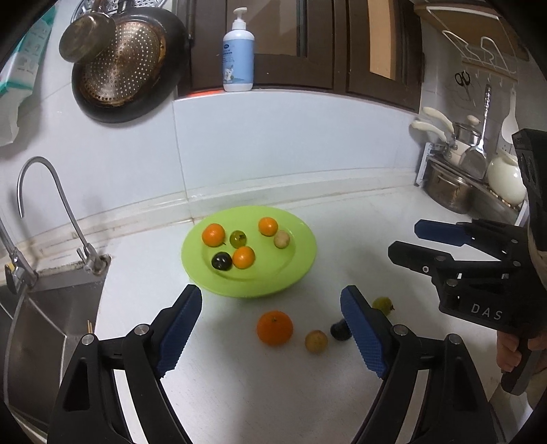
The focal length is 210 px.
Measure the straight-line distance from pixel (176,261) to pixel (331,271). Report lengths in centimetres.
Looks like 25.0 centimetres.
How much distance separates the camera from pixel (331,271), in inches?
12.2 inches.
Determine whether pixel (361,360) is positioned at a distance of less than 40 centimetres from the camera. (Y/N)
Y
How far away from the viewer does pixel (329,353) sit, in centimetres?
About 20.5 centimetres.
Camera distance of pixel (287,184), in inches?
About 17.8 inches.
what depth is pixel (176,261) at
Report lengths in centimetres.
Around 32.3 centimetres.
